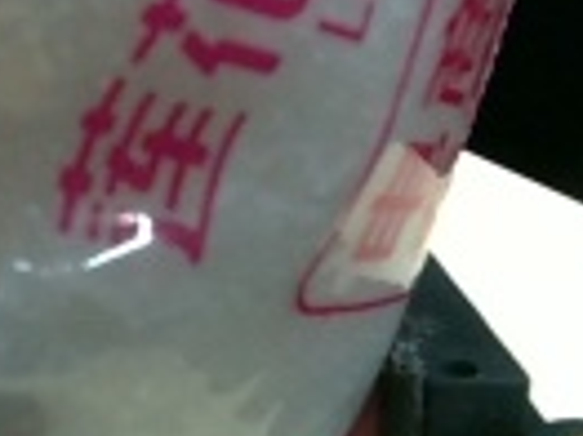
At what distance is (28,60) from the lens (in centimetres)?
5.1

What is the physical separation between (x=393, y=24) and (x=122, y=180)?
19 mm

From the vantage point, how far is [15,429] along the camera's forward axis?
0.195 feet

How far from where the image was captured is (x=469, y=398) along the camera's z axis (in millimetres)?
76

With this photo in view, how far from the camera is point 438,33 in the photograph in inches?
2.44

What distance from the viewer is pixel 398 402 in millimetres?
78

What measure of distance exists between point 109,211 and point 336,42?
1.7 cm

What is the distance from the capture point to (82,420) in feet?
0.202

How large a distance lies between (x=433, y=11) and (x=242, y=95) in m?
0.013

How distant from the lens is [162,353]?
0.201ft

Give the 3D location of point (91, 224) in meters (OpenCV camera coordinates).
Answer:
(-0.012, 0.000, 0.056)

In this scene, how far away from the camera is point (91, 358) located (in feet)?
0.193

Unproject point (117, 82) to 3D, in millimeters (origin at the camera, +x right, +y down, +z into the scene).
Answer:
(-10, -8, 53)

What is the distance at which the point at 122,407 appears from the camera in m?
0.062

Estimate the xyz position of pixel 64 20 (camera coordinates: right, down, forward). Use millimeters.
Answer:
(-12, -11, 51)

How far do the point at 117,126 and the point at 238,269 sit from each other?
13 millimetres
